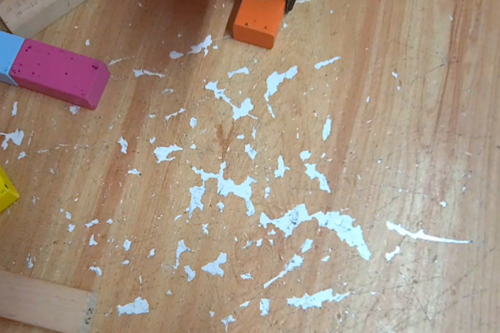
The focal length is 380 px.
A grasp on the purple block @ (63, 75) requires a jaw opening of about 0.03 m.
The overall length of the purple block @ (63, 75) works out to 0.06 m.
